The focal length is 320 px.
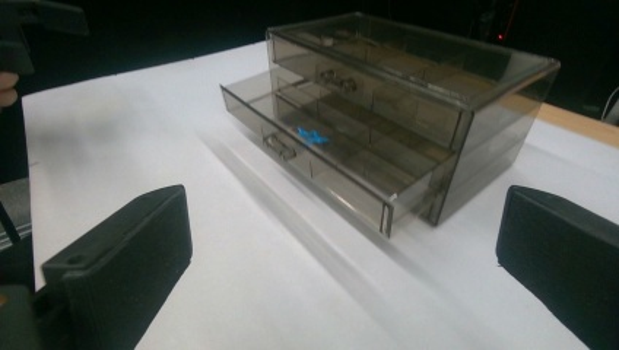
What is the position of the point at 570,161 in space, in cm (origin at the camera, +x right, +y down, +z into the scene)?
(26.2, -1.5, 31.4)

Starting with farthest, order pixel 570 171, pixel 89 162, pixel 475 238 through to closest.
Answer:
pixel 89 162 > pixel 570 171 > pixel 475 238

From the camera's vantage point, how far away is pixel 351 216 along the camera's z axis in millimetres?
265

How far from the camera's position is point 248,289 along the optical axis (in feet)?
0.70

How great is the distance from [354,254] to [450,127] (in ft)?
0.36

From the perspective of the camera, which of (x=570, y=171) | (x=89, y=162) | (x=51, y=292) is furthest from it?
(x=89, y=162)

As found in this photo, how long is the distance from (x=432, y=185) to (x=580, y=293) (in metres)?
0.15

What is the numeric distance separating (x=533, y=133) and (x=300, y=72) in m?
0.27

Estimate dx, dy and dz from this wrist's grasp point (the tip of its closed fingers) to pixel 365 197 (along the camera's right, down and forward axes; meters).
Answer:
(0.027, 0.005, 0.086)

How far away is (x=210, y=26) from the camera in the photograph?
1.15 metres

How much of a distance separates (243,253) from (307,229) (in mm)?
53

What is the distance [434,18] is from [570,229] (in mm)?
2193

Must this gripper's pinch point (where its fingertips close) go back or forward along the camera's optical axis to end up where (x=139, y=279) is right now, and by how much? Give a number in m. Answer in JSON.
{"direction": "back", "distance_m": 0.045}

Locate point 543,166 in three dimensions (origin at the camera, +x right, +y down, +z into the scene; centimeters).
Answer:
(23.2, -0.9, 30.9)

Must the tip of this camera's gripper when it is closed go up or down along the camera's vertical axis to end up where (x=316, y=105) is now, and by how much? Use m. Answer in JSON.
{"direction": "up", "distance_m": 0.078}

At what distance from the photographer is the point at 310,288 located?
21.5 centimetres

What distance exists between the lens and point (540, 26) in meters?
1.52

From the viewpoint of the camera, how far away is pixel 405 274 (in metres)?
0.22

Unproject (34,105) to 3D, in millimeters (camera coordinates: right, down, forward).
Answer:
(-373, -96, 428)

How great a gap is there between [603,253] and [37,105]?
1.881 ft

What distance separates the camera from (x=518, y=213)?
83mm

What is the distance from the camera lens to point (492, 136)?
0.23 meters

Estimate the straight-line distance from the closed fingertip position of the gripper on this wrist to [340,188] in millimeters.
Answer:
106

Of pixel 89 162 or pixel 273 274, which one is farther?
pixel 89 162

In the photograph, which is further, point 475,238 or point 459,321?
point 475,238

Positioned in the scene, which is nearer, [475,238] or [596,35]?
[475,238]

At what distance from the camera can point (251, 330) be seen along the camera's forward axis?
193mm
